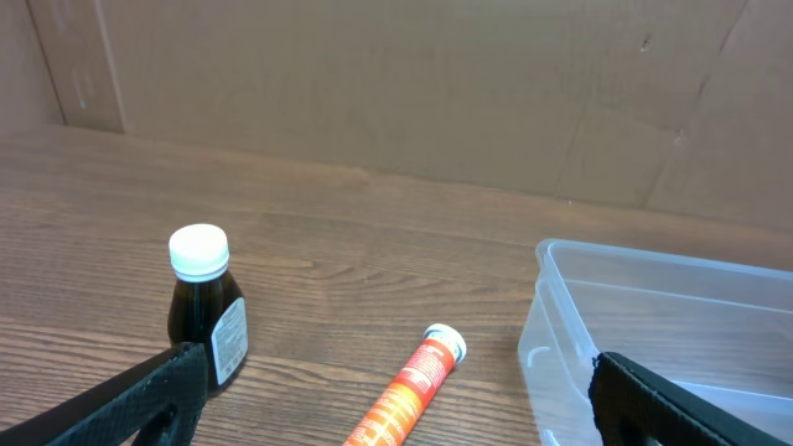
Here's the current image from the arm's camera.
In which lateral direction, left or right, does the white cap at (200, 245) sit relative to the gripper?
I'm going with left.

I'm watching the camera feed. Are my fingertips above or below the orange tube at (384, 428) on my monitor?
In the 2D image, the fingertips are above the orange tube at (384, 428).

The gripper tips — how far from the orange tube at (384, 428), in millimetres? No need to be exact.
roughly 154 millimetres

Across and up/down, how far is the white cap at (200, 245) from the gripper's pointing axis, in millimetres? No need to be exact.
Shift 106 millimetres left and 33 millimetres down.

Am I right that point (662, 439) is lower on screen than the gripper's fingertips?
Yes.

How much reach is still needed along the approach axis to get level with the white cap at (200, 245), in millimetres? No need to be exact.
Approximately 117 millimetres.

